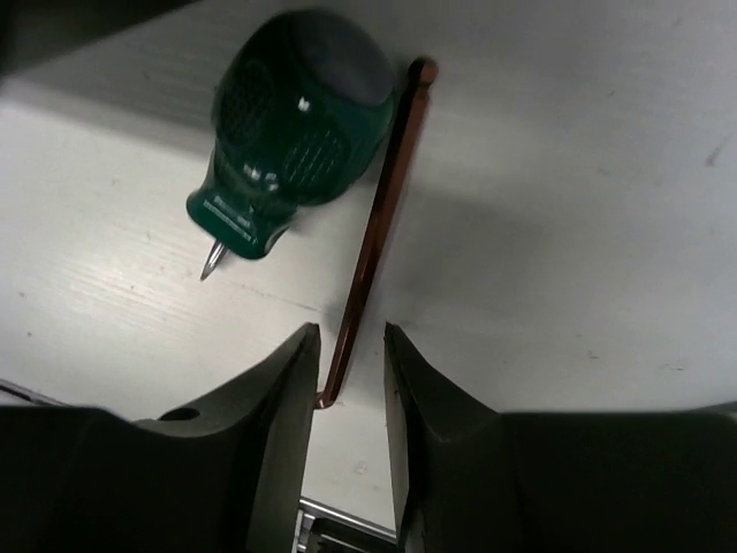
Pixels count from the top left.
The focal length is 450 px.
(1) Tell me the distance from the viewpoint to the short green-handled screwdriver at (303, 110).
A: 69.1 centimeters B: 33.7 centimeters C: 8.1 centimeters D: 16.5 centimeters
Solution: C: 8.1 centimeters
